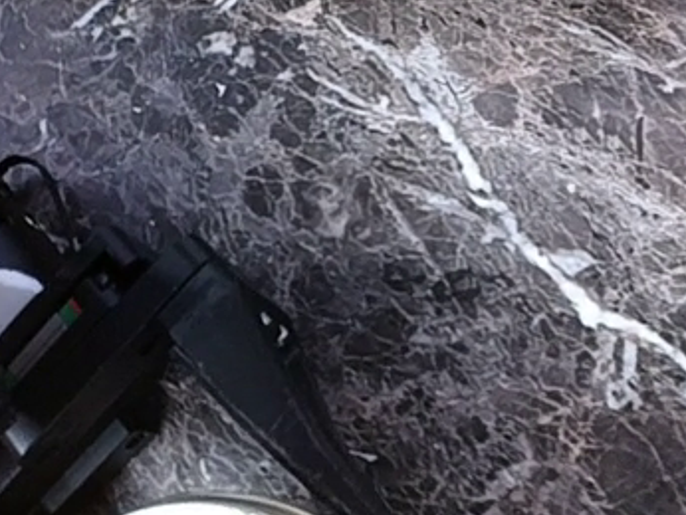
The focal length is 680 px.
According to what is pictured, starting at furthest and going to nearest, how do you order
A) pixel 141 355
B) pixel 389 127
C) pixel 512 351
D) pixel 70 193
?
pixel 70 193, pixel 389 127, pixel 512 351, pixel 141 355

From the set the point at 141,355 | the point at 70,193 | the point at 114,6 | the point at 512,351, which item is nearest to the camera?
the point at 141,355

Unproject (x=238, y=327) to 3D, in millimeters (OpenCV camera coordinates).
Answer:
(-23, 15, 147)

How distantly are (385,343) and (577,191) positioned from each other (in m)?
0.077

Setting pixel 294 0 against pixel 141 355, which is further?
pixel 294 0

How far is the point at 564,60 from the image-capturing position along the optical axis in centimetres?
22.1

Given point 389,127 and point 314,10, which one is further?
point 314,10

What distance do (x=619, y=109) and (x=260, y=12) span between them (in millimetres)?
141

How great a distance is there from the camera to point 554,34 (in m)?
0.225

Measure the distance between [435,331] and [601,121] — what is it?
0.089 m

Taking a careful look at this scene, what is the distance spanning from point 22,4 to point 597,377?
11.87 inches

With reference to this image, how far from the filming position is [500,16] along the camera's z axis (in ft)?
0.760

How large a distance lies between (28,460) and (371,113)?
0.154m

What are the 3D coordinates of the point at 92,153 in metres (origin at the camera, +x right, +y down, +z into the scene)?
(-0.098, -0.040, 0.252)

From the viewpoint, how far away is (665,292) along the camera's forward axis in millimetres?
189

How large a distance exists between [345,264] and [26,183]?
0.139 meters

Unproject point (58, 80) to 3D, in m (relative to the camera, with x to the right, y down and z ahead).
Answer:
(-0.123, -0.076, 0.270)

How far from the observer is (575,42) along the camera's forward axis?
222 millimetres

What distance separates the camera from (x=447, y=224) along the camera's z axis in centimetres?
21.1

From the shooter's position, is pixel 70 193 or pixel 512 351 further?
pixel 70 193

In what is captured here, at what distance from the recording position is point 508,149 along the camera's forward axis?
0.214 m

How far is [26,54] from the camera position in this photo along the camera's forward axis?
0.281m

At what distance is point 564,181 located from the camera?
20.7cm
